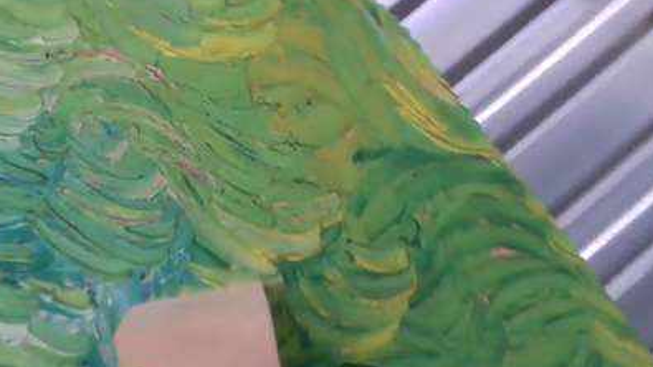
(1) Pixel (496, 116) is how far from the camera, in centimetres?
Solution: 36.5 cm
(2) How far off is pixel (303, 32) from whoever took this picture, in centimetres?
Solution: 34.9 cm
(3) Estimate how far from the lens pixel (470, 329) is. In centimetres, please.
Solution: 35.8 cm
(4) How far apart, point to point, are pixel (296, 174) and pixel (564, 33), in centimetres?
Solution: 14.6 cm
(5) What's the distance from my viewpoint to pixel (564, 33), in centimetres?
Solution: 37.0 cm
(6) Say whether pixel (202, 296) is located less than 50 cm from the camera that shot this. True or false?
Solution: true
(7) From pixel (496, 116), how far is pixel (581, 270), in centimetres?
Solution: 8.2 cm
(8) How far off is pixel (296, 174) from whoever took this picture, in centimetres?
Solution: 34.8 cm
